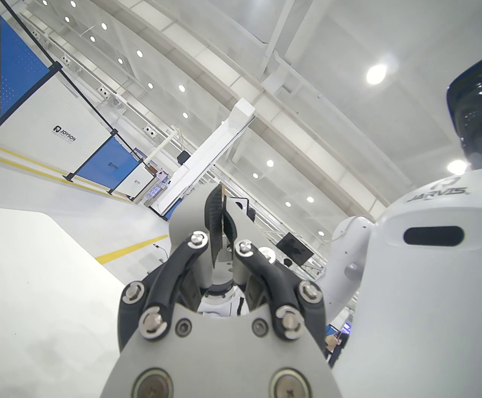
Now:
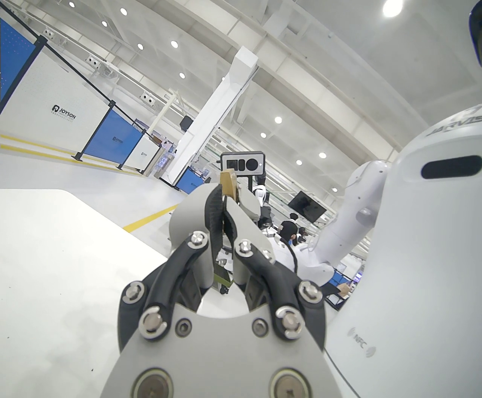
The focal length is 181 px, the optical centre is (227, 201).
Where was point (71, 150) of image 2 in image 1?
[64, 170]
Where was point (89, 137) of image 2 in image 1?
[85, 160]
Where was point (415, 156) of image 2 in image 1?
[397, 220]
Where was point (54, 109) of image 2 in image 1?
[55, 129]
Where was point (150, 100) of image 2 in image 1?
[152, 133]
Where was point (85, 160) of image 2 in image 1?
[76, 182]
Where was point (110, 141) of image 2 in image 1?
[105, 166]
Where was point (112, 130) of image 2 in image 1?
[109, 155]
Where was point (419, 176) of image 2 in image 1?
[401, 240]
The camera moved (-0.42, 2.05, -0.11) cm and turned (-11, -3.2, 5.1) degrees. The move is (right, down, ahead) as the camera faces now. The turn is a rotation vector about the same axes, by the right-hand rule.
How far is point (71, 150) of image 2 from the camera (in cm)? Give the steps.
Match in image 1: (64, 170)
Lens distortion: too large to triangulate
Depth ≈ 274.6 cm
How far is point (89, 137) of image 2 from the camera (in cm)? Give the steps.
Match in image 1: (85, 160)
Lens distortion: too large to triangulate
Depth ≈ 289.9 cm
